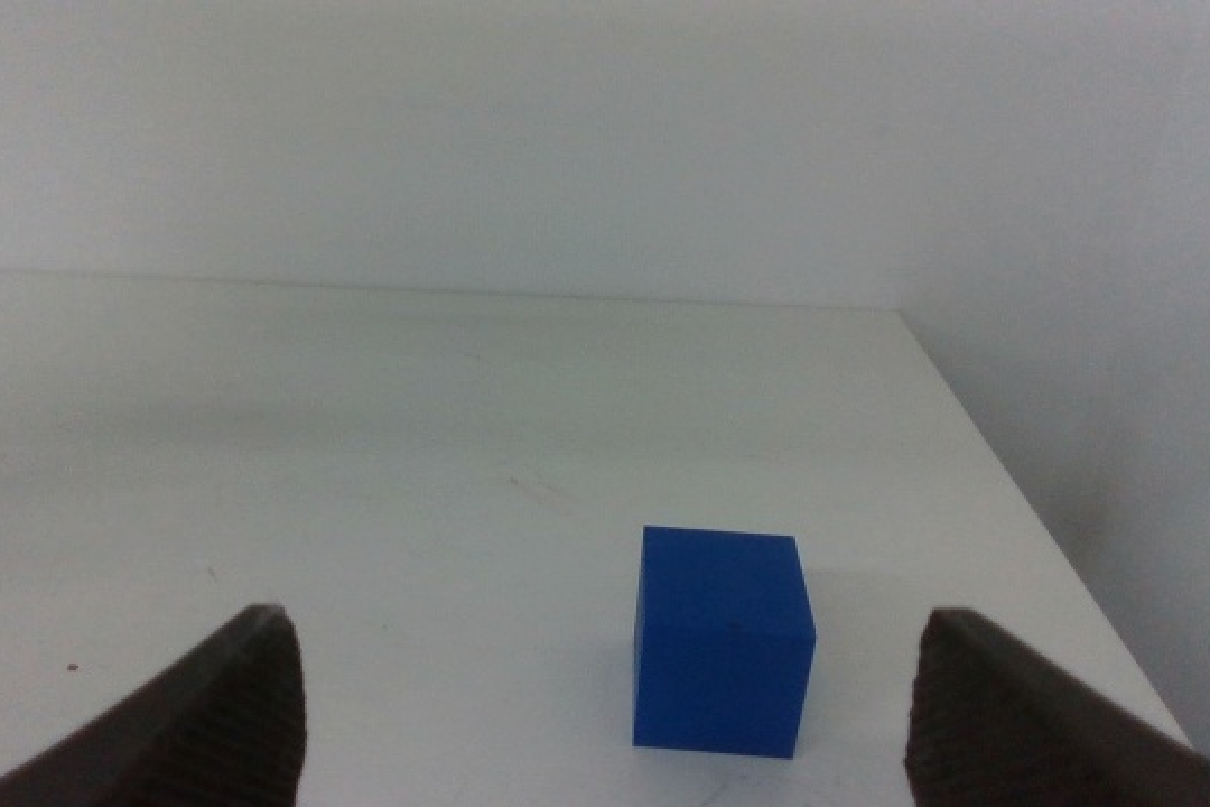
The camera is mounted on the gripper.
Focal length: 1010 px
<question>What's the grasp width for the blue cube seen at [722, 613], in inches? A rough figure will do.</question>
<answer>Approximately 2 in.</answer>
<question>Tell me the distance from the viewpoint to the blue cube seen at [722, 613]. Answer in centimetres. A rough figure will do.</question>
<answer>Maybe 29 cm.</answer>
